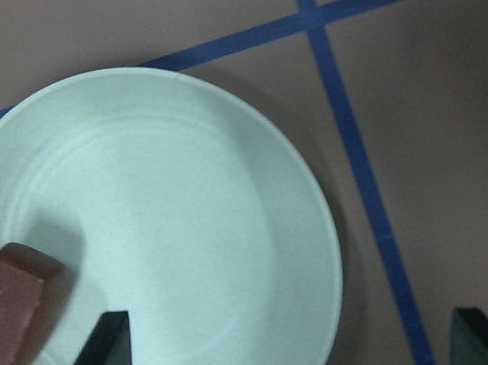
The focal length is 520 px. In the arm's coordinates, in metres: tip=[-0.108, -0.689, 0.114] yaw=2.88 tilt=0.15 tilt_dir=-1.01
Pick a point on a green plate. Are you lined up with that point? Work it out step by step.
Green plate: at (187, 216)
Spot straight below the gripper: (294, 250)
Offset right in the image ~ -0.056 m
Offset up in the image ~ 0.015 m
Image right, in the arm's axes = (cos(yaw), sin(yaw)) = (cos(2.88), sin(2.88)) = (-0.966, 0.259)
Image up, in the arm's axes = (-sin(yaw), cos(yaw)) = (-0.259, -0.966)
Move = offset right * image right + offset up * image up = -0.056 * (-0.966, 0.259) + 0.015 * (-0.259, -0.966) = (0.050, -0.029) m
Target = tip + move = (-0.108, -0.689) + (0.050, -0.029) = (-0.058, -0.718) m
Distance to move = sqrt(0.050**2 + (-0.029)**2) = 0.058 m
Lined up (within 0.02 m)? 0.058 >= 0.02, so no
